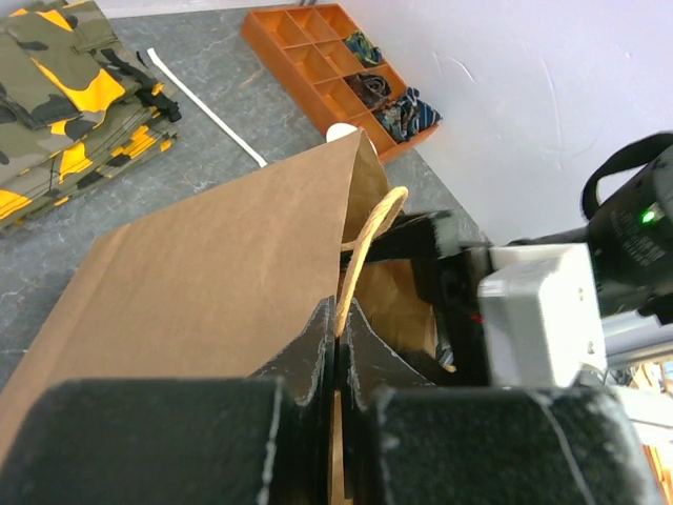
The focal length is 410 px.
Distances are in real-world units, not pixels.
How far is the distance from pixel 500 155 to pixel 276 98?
45.3cm

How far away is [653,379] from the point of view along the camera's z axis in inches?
35.79

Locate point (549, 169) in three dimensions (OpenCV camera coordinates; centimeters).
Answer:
(39.8, -16.1, 78.7)

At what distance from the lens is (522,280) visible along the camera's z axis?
139 mm

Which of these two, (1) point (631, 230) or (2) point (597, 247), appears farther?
(2) point (597, 247)

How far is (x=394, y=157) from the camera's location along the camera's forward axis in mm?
821

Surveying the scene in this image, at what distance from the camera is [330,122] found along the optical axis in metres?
0.72

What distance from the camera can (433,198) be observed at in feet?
2.73

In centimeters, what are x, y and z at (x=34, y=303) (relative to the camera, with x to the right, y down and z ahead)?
(-30.8, 4.9, 40.6)

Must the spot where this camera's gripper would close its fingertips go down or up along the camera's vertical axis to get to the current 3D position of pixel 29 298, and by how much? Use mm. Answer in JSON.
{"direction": "down", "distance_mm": 26}

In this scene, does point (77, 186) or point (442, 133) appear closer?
point (77, 186)

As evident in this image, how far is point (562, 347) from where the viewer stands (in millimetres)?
130

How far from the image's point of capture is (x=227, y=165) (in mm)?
603

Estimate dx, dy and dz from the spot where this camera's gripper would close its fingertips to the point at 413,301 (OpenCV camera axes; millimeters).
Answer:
(48, 12, 118)

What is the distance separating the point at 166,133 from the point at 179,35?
0.777 ft

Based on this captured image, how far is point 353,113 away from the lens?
2.551 ft

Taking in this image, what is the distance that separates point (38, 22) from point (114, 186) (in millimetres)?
215

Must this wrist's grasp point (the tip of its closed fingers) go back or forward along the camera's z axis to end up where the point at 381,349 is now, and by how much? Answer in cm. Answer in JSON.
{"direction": "back", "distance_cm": 5.4}

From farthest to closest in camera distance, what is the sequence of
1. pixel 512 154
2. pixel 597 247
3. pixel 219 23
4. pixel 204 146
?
pixel 512 154
pixel 219 23
pixel 204 146
pixel 597 247

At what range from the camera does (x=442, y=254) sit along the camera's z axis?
190 millimetres

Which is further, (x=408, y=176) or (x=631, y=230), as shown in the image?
(x=408, y=176)

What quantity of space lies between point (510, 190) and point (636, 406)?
77.4 cm

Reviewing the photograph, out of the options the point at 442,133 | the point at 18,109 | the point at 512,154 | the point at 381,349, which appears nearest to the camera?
the point at 381,349

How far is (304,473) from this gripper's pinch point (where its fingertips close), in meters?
0.09

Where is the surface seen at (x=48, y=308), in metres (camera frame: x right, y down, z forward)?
(-0.296, 0.055, 0.411)

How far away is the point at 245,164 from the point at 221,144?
0.149ft

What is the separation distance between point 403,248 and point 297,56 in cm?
67.9
